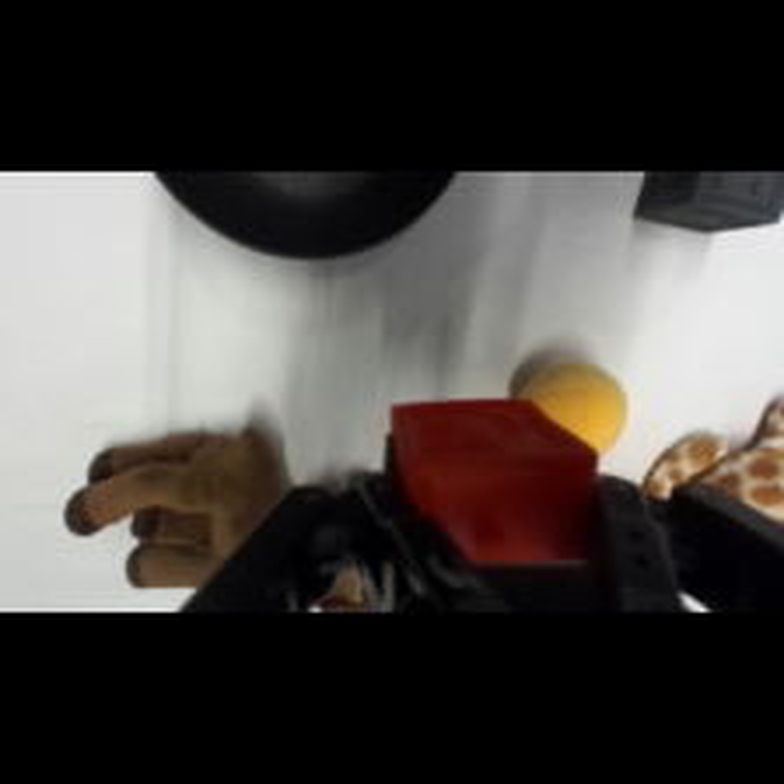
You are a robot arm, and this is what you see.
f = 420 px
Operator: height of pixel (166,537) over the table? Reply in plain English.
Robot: It's 20 millimeters up.
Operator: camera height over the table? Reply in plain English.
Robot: It's 298 millimeters up.
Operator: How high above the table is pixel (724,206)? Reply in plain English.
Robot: Its height is 51 millimeters.
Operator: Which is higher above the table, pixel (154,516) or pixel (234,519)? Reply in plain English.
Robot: It's pixel (234,519).
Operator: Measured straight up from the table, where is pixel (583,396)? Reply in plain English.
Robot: Its height is 54 millimeters.
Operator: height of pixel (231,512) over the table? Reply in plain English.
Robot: It's 46 millimeters up.
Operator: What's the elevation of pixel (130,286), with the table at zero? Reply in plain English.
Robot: Its height is 0 millimeters.
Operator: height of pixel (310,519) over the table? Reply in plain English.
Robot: Its height is 206 millimeters.
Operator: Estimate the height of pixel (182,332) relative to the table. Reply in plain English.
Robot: It's 0 millimeters up.
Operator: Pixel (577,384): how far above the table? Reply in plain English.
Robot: It's 49 millimeters up.
